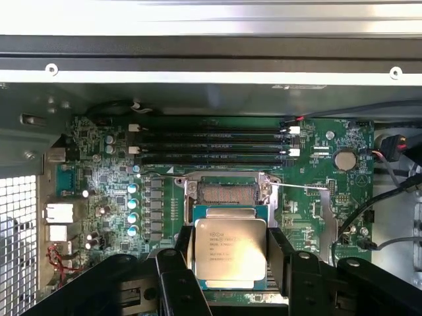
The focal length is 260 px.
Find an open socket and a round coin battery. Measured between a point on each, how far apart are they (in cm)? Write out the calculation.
Open socket: pixel (227, 193), depth ≈ 25.2 cm
Round coin battery: pixel (345, 159), depth ≈ 25.1 cm
Offset across the image ≈ 11.9 cm
Depth offset = 25.2 - 25.1 = 0.1 cm
Straight-line distance = √(offset across the image² + depth offset²) = √(11.9² + 0.1²) = 11.9 cm
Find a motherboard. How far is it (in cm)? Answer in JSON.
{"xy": [316, 218], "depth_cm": 25.7}
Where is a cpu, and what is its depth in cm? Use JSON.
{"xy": [230, 253], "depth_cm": 13.7}
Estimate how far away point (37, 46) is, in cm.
10.3
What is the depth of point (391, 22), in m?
0.100
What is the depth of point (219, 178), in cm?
25.6
